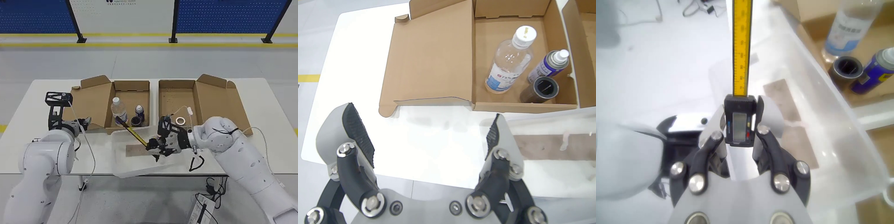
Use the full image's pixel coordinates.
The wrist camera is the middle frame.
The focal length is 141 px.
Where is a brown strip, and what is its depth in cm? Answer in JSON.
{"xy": [557, 147], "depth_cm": 31.5}
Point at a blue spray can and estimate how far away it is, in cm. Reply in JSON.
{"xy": [548, 66], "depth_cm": 27.7}
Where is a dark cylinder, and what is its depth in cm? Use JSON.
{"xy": [541, 89], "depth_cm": 29.8}
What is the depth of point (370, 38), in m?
0.505
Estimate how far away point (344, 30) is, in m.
0.545
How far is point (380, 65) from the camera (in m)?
0.468
